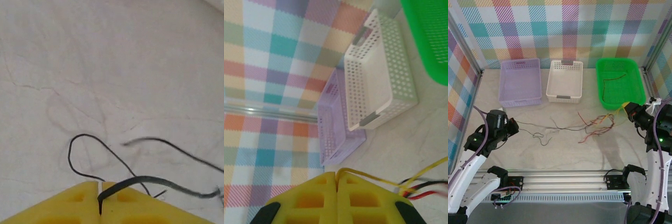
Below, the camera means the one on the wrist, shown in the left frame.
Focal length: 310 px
Camera-to-surface at (127, 135) range?
A) 317 mm
B) 507 mm
Answer: A) 317 mm
Is the camera closer to the surface at (206, 100) than to the surface at (110, 145)?
A) No
B) Yes
Answer: A) No
For the surface at (8, 64) and the surface at (203, 66), which is farther from the camera?
A) the surface at (203, 66)
B) the surface at (8, 64)
Answer: A) the surface at (203, 66)
Depth of the surface at (19, 151) from the viewer?
A) 263 mm
B) 140 mm
Answer: A) 263 mm
What is the distance between the surface at (206, 100) and the surface at (57, 164), measured point to point?
A) 123 mm
B) 199 mm
Answer: B) 199 mm
